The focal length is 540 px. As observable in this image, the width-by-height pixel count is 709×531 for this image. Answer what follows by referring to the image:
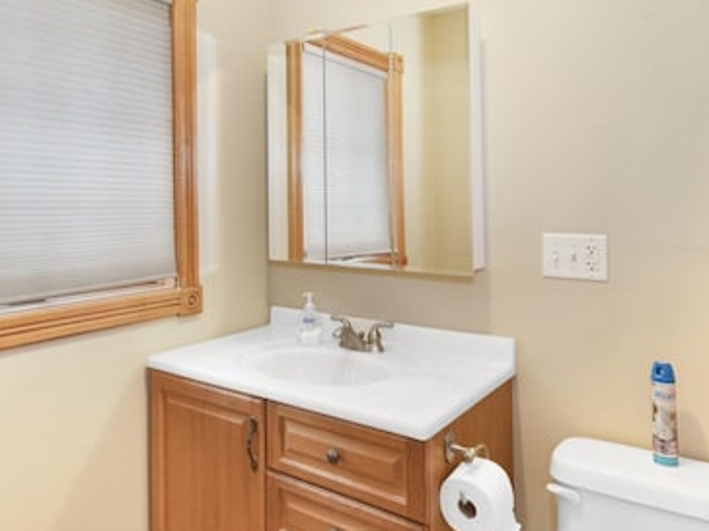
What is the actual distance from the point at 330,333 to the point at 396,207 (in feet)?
1.66

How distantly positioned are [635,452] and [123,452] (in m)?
1.40

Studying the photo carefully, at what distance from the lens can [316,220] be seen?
6.08 ft

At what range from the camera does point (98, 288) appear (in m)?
1.55

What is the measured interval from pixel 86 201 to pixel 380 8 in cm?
109

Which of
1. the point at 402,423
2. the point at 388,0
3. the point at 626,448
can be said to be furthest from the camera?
the point at 388,0

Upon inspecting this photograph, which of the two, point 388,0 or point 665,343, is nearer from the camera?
point 665,343

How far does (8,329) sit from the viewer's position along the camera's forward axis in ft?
4.45

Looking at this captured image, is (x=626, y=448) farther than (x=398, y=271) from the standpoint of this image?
No

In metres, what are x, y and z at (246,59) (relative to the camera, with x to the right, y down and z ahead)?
(-0.39, -0.75, 1.91)

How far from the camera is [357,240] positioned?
1.79m

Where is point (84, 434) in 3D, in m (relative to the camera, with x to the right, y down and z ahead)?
(-0.75, 0.46, 1.54)

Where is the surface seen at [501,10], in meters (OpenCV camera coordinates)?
(0.42, -0.74, 1.50)

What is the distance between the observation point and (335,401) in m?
1.28

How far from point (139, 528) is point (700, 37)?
2.03 metres

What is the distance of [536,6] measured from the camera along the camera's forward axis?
145 cm

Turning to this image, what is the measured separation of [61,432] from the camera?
149 centimetres

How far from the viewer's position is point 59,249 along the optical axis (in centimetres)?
146

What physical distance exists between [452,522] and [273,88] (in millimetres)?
1454

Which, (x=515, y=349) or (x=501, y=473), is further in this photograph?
(x=515, y=349)

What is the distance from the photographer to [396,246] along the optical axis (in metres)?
1.71

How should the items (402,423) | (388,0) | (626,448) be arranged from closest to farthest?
(402,423), (626,448), (388,0)

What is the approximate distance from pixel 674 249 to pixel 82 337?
157cm
